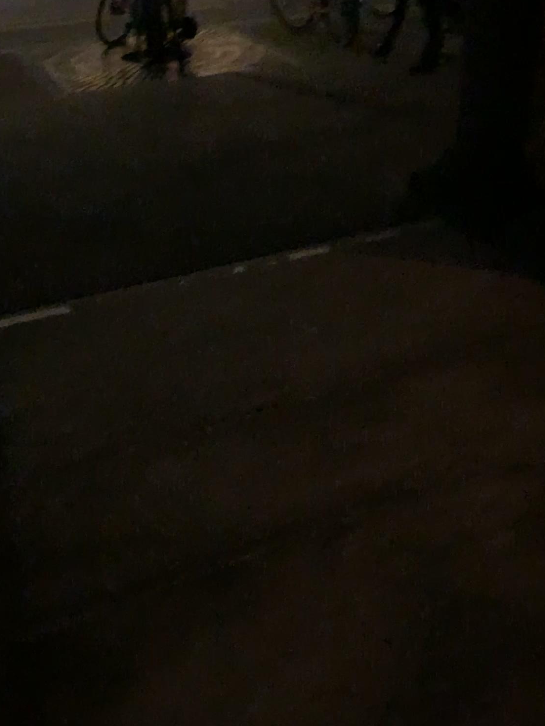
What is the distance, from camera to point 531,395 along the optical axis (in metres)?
2.29

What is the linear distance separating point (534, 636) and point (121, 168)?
3894 millimetres

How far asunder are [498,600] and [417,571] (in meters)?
0.18

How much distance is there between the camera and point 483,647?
159 centimetres

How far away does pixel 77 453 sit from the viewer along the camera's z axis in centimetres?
216

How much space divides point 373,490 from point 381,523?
116 millimetres

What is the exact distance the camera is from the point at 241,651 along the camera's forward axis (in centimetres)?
160

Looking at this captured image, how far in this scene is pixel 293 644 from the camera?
161cm

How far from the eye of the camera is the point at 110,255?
362 cm

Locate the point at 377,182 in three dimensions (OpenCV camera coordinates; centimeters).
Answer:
(59, -102, 438)

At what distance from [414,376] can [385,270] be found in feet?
2.45

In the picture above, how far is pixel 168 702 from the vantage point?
1.51 meters

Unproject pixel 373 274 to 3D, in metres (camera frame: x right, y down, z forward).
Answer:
(0.39, -0.34, 3.00)

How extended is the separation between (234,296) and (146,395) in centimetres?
67

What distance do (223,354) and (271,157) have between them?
8.63 ft

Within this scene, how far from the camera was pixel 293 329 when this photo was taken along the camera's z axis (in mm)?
2666

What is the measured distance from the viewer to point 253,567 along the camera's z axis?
5.88ft

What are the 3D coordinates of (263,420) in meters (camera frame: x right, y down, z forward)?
(-0.02, 0.17, 2.24)
